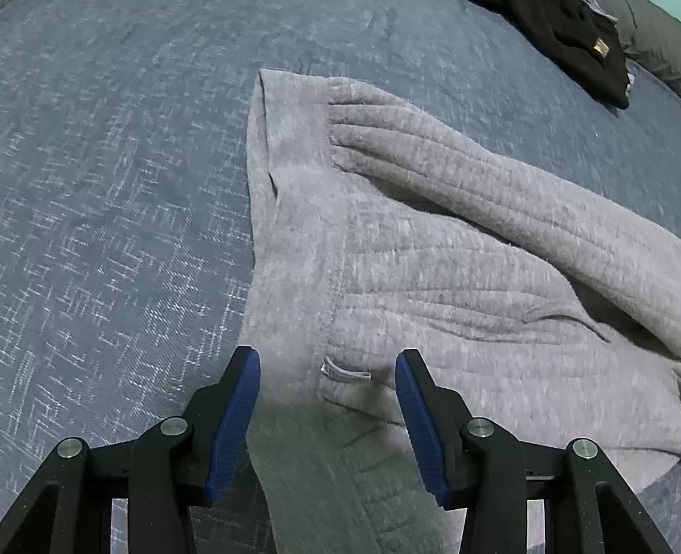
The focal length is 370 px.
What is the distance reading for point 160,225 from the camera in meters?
0.18

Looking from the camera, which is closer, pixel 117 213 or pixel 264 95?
pixel 117 213

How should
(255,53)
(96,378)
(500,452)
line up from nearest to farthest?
(500,452) < (96,378) < (255,53)

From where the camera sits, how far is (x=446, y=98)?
0.29 meters

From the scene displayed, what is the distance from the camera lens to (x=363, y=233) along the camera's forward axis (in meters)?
0.17

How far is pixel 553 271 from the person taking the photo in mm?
176

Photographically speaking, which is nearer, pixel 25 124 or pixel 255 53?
pixel 25 124

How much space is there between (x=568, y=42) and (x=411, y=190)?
474 mm

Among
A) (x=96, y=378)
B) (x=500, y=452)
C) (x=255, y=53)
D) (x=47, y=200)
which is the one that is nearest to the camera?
(x=500, y=452)

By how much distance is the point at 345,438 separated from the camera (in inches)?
5.85

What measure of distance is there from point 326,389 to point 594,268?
6.48 inches

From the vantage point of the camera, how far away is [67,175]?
183mm

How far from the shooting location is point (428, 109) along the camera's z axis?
0.28 metres

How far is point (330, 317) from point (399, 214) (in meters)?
0.06

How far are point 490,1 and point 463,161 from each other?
1.565ft

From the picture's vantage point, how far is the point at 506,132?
0.29 metres

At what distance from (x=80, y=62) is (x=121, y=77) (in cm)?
6.7

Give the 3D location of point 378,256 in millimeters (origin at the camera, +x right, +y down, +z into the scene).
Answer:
(17, -9, 168)

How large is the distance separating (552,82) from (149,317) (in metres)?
0.50

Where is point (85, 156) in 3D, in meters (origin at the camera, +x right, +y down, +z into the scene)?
(-0.170, -0.078, 0.191)

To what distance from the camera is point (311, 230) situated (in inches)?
6.93

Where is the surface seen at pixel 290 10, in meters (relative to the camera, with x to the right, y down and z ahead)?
(-0.052, -0.286, 0.316)

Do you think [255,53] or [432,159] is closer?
[432,159]
